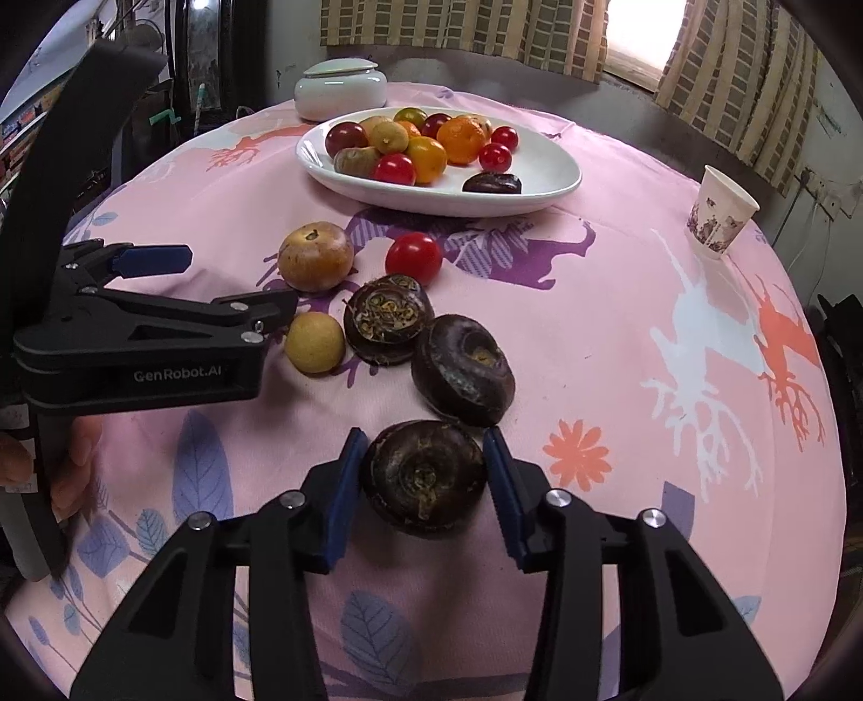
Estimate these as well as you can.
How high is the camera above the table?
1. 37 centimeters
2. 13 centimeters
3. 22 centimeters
2. 13 centimeters
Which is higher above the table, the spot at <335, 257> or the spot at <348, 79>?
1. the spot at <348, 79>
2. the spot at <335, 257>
1. the spot at <348, 79>
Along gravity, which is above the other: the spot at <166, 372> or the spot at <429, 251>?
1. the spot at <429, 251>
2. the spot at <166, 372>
2. the spot at <166, 372>
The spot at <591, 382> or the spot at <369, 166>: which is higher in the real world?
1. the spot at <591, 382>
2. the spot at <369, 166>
2. the spot at <369, 166>
